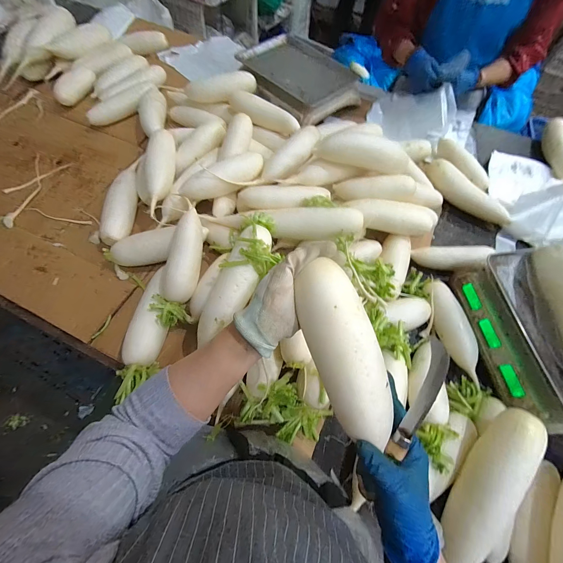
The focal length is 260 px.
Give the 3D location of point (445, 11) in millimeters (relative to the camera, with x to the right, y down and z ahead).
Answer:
(487, -802, 786)

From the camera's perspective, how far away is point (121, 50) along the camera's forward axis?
3.113 ft

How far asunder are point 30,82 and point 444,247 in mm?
1379

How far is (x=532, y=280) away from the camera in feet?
1.759

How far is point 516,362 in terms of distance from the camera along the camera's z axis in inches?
19.79

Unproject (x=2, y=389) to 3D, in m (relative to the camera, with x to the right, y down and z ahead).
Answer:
(-1.525, 0.589, 1.443)

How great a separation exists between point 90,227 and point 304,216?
552mm

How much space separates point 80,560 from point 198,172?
22.82 inches

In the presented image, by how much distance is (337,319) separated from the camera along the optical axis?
0.282m

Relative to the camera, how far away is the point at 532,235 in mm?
699

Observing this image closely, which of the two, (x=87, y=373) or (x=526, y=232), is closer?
(x=526, y=232)

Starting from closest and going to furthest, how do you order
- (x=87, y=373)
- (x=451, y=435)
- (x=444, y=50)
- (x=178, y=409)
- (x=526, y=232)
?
(x=178, y=409)
(x=451, y=435)
(x=526, y=232)
(x=444, y=50)
(x=87, y=373)

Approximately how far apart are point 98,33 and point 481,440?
1.646m

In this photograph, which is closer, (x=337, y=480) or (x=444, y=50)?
(x=337, y=480)

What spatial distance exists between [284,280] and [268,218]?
0.288 metres

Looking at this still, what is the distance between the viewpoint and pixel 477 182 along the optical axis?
0.756m

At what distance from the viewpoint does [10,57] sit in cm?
81.1

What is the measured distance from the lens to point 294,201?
1.922 ft

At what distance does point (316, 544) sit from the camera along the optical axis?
0.233 m

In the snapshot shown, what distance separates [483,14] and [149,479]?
1305mm

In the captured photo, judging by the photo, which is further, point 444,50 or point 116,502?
point 444,50

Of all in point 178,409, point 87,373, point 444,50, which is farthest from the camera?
point 87,373

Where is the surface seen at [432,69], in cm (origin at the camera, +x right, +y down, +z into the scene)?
(46.9, -66.1, 82.2)
